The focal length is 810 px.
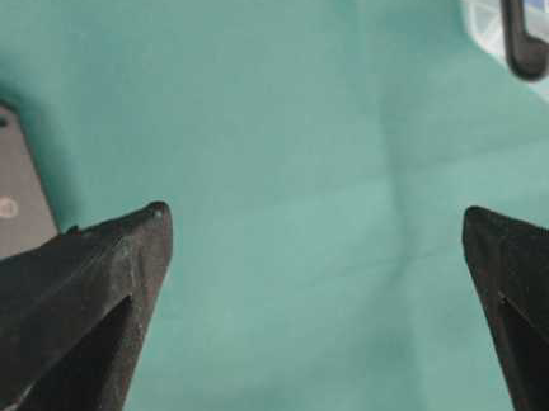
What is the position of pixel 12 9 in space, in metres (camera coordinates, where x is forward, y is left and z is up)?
(0.400, 0.128, 0.096)

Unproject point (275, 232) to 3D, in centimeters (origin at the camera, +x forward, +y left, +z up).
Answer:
(46.8, 0.0, -1.6)

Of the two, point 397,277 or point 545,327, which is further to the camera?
point 397,277

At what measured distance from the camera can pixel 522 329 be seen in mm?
137

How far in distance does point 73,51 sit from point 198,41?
63 mm

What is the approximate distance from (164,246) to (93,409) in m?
0.040

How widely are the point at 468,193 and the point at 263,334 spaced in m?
0.150

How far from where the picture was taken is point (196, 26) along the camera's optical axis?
413 millimetres

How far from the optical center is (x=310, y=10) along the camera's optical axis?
0.417m

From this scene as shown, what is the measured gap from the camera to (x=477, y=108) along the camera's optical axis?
452 mm

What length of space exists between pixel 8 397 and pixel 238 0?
33.7 cm

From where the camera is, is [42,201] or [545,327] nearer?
[545,327]

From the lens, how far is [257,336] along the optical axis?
0.497 m

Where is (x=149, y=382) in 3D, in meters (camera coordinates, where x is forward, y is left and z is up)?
(0.502, 0.076, -0.109)

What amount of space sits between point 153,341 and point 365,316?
0.425 feet

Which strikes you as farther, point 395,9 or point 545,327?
point 395,9

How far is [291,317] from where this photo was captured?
494 mm

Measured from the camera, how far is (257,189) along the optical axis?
1.495 ft

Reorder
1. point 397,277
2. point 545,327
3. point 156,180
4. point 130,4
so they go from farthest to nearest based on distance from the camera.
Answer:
point 397,277, point 156,180, point 130,4, point 545,327

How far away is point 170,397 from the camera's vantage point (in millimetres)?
508

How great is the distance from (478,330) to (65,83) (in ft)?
0.963

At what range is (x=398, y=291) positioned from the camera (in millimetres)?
495

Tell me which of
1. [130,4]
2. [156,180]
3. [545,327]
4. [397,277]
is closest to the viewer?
[545,327]
